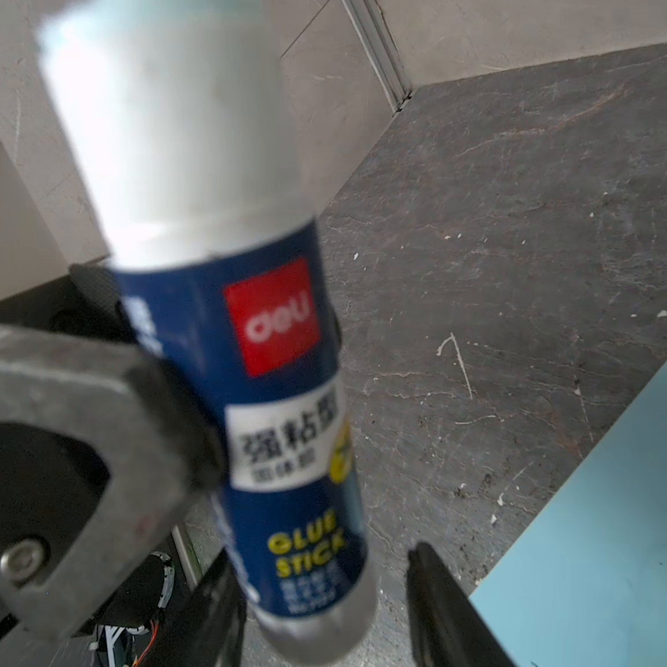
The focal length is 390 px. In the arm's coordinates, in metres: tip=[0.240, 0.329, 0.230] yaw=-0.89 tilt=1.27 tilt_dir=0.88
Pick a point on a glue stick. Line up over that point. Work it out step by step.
Glue stick: pixel (160, 61)
Going straight down, the gripper lands at: (524, 649)
Gap right in the image ≈ 0.040 m (measured in the arm's xy plane; from this camera angle, the point appears left of the landing spot)
Gap up in the image ≈ 0.014 m
Image right, in the arm's axes = (cos(yaw), sin(yaw)) = (cos(-0.89), sin(-0.89)) = (0.629, -0.777)
Image up, in the arm's axes = (-sin(yaw), cos(yaw)) = (0.777, 0.629)
Move = gap right · image right + gap up · image up = 0.040 · (0.629, -0.777) + 0.014 · (0.777, 0.629) = (0.036, -0.022) m
New position = tip + move = (0.240, 0.329) + (0.036, -0.022) = (0.276, 0.307) m
Length of the move = √(0.036² + (-0.022)²) = 0.042 m
Lined up before the move (within 0.02 m)? 0.042 ≥ 0.02, so no
